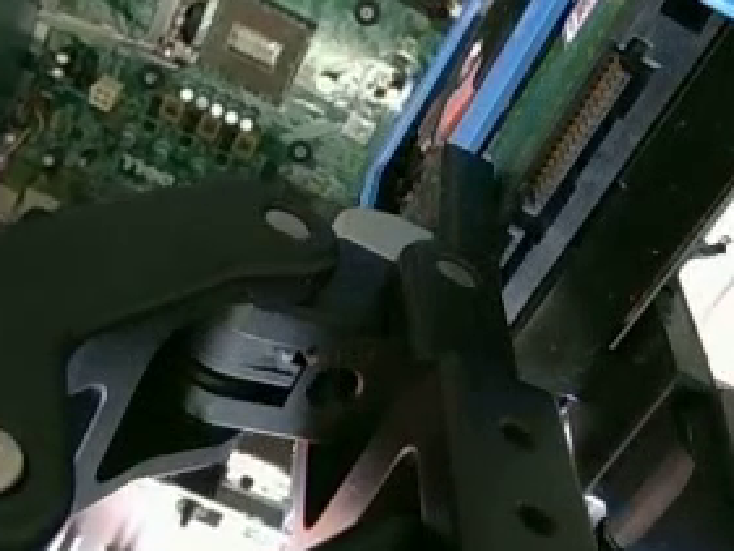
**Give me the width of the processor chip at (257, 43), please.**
4.2 cm.

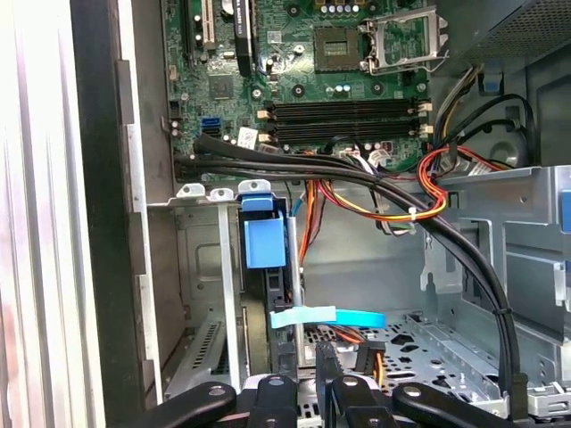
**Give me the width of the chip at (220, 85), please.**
2.2 cm.

